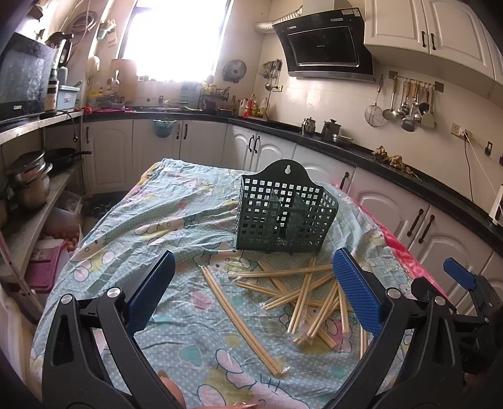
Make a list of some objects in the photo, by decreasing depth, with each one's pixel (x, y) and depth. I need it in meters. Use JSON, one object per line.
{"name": "metal kettle", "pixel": [308, 127], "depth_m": 1.333}
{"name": "wooden cutting board", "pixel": [127, 77], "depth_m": 1.300}
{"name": "metal kettle", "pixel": [330, 129], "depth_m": 1.277}
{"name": "metal strainer", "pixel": [373, 114], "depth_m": 1.065}
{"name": "metal ladle", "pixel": [389, 114], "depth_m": 0.975}
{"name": "dark green plastic basket", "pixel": [280, 208], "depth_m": 0.316}
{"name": "wooden chopsticks", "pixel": [326, 268], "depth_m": 0.311}
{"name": "wooden chopsticks", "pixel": [291, 297], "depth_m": 0.247}
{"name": "wooden chopsticks", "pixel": [329, 305], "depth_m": 0.237}
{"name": "wooden chopsticks", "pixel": [346, 330], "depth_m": 0.206}
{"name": "wooden chopsticks", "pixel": [295, 321], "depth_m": 0.202}
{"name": "wooden chopsticks", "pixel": [363, 340], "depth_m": 0.185}

